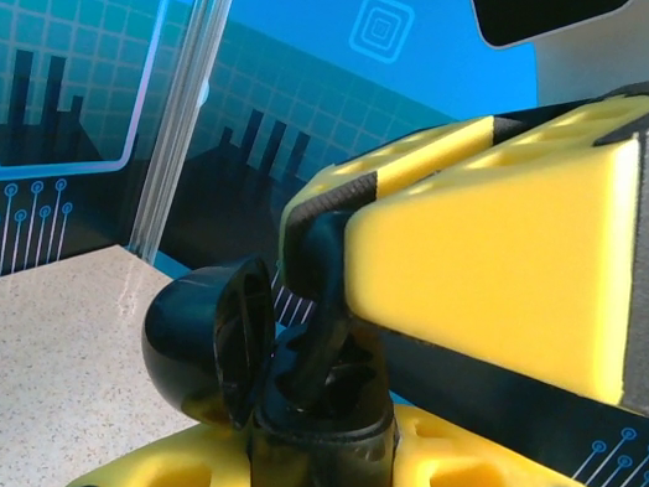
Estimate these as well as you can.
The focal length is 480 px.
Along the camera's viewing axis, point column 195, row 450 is seven centimetres out.
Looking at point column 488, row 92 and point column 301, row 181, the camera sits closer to point column 488, row 92.
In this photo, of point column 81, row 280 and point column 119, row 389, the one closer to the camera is point column 119, row 389.
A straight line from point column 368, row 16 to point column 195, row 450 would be seventy centimetres long.
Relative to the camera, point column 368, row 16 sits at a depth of sixty-seven centimetres.
